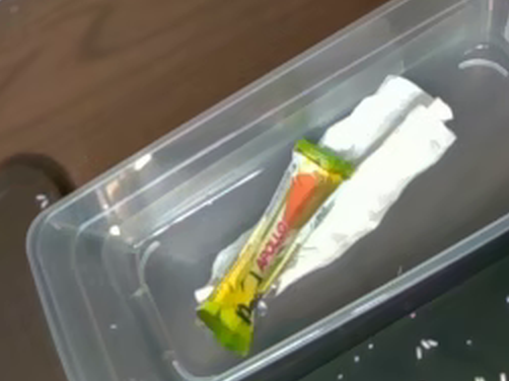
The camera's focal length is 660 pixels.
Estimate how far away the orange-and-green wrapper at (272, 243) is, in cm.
40.8
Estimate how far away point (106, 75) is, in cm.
51.6
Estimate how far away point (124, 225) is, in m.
0.436
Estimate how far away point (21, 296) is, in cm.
47.8
